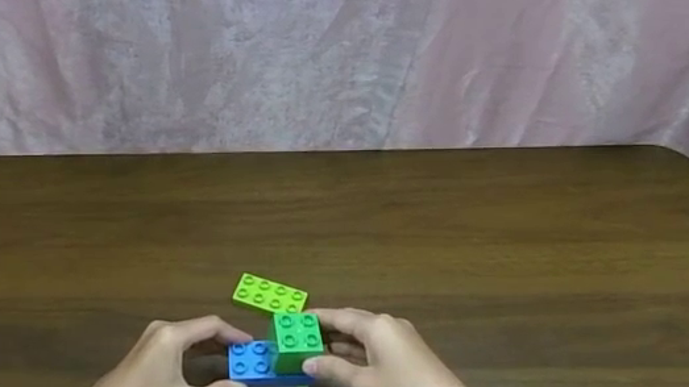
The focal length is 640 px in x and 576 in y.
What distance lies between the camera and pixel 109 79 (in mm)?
628

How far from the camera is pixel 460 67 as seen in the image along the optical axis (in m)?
0.69

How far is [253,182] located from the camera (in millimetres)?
744

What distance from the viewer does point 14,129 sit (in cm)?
68.4

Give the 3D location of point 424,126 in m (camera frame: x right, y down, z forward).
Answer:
(0.092, -0.088, 0.768)

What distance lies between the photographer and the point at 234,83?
66.0 cm

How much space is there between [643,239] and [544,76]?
206 mm

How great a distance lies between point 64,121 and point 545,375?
0.54 meters

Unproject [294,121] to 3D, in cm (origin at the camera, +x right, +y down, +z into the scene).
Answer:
(-5.5, -8.9, 72.2)

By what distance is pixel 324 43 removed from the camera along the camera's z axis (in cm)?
62.7

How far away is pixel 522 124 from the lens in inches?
30.75

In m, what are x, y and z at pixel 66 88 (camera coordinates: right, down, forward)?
(-0.294, -0.120, 0.631)

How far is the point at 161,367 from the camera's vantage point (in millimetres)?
453

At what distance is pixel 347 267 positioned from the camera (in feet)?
2.16
